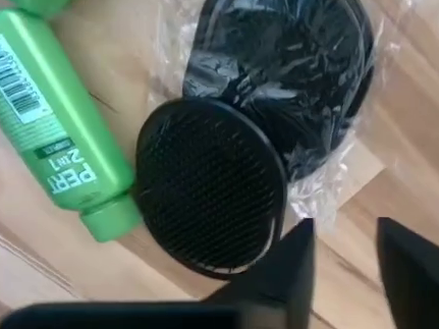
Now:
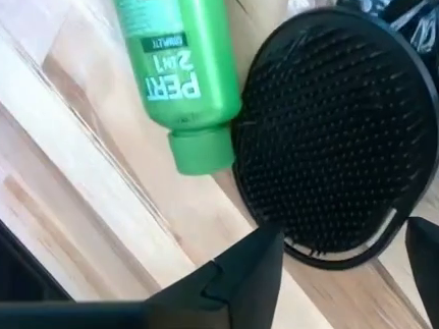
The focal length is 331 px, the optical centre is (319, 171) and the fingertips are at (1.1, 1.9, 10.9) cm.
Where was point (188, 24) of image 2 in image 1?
[71, 131]
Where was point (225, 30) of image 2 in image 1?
[103, 128]
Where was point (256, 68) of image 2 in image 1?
[140, 151]
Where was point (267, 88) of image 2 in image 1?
[153, 162]
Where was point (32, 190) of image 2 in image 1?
out of view
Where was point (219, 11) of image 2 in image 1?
[94, 116]
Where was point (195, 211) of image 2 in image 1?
[103, 273]
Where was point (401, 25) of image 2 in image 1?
[232, 103]
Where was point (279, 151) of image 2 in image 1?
[178, 204]
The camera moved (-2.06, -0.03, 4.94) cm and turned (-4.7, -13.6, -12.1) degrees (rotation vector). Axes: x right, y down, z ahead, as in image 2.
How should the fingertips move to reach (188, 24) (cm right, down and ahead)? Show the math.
Same point in image 1: (71, 131)
Lens distortion: small
Corrected for the turn = (71, 131) rotated by (4.7, 13.6, 12.1) degrees = (188, 72)
Shift in y = 72 - 24 = 48 px
Pixels from centre = 72 - 171 = -99 px
Depth = (focal length * move down - pixels from centre * move ahead) / shift = (331 * (-0.03) - (-99) * 4.94) / 48 = (-9.93 - (-489.06)) / 48 = 479.13 / 48 = 10.0 cm
Right of the camera = (x - centre x) * depth / focal length = (188 - 319) * 10.0 / 331 = -4.0 cm
Down from the camera = (y - centre y) * depth / focal length = (24 - 171) * 10.0 / 331 = -4.4 cm
From the fingertips = (right, down, depth) - fingertips = (-4.0, -4.4, 10.0) - (1.1, 1.9, 10.9) = (-5.1, -6.3, -0.9) cm
Would the fingertips close on that exact spot? no
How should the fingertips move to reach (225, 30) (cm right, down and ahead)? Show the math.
Same point in image 1: (103, 128)
Lens distortion: small
Corrected for the turn = (103, 128) rotated by (4.7, 13.6, 12.1) degrees = (213, 74)
Shift in y = 74 - 30 = 44 px
Pixels from centre = 74 - 171 = -97 px
Depth = (focal length * move down - pixels from centre * move ahead) / shift = (331 * (-0.03) - (-97) * 4.94) / 44 = (-9.93 - (-479.18)) / 44 = 469.25 / 44 = 10.7 cm
Right of the camera = (x - centre x) * depth / focal length = (225 - 319) * 10.7 / 331 = -3.0 cm
Down from the camera = (y - centre y) * depth / focal length = (30 - 171) * 10.7 / 331 = -4.6 cm
From the fingertips = (right, down, depth) - fingertips = (-3.0, -4.6, 10.7) - (1.1, 1.9, 10.9) = (-4.1, -6.5, -0.2) cm
Would the fingertips close on that exact spot? no
